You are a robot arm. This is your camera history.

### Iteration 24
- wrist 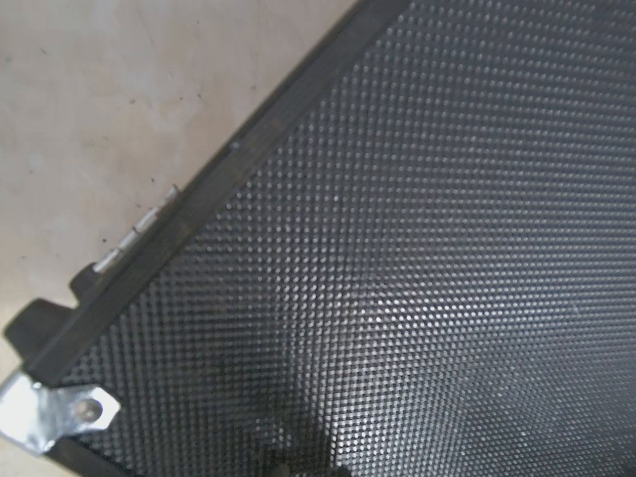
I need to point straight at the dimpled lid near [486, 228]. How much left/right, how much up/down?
The move is 4.5 centimetres right and 6.1 centimetres up.

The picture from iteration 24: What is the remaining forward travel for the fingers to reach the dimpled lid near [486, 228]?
Around 1.3 centimetres forward.


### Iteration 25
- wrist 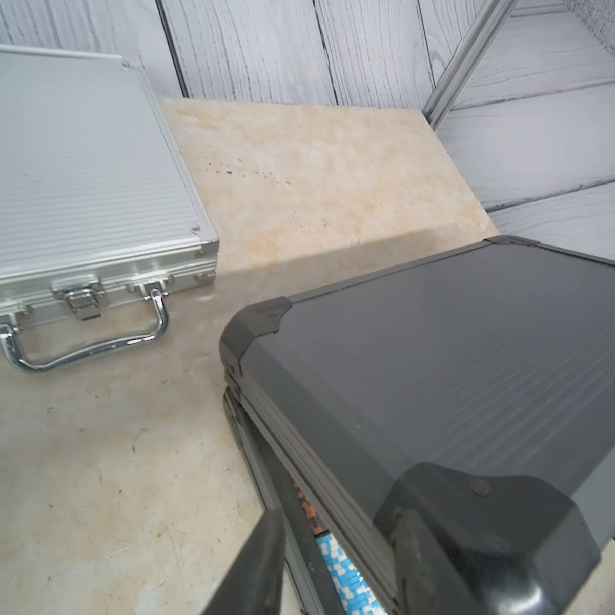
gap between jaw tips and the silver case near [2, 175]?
The silver case near [2, 175] is 29.0 centimetres away.

